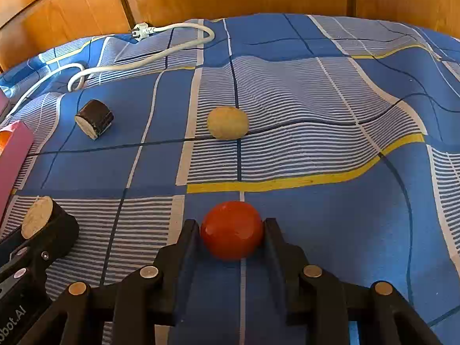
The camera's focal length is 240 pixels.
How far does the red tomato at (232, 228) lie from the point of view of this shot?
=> Approximately 10.5cm.
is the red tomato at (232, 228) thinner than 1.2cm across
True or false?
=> false
